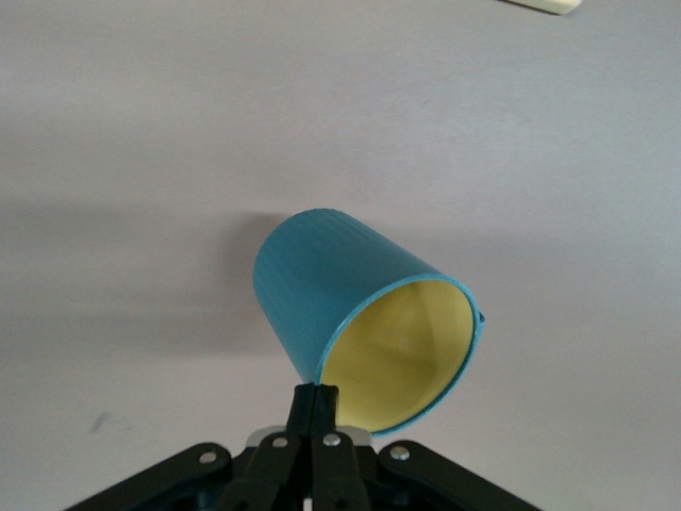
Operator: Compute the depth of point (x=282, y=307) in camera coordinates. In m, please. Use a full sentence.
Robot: Looking through the camera, point (x=282, y=307) is about 0.183 m away.
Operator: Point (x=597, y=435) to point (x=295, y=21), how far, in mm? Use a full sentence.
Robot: The distance of point (x=597, y=435) from point (x=295, y=21) is about 451 mm.
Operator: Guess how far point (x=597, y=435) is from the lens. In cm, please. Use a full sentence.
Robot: From where the picture was taken, point (x=597, y=435) is about 39.7 cm away.
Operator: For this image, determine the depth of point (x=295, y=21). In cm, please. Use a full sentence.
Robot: The distance between the lens and point (x=295, y=21) is 27.2 cm.
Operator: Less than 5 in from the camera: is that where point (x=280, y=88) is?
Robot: no
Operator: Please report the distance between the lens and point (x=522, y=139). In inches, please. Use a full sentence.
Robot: Point (x=522, y=139) lies at roughly 12.7 in from the camera.
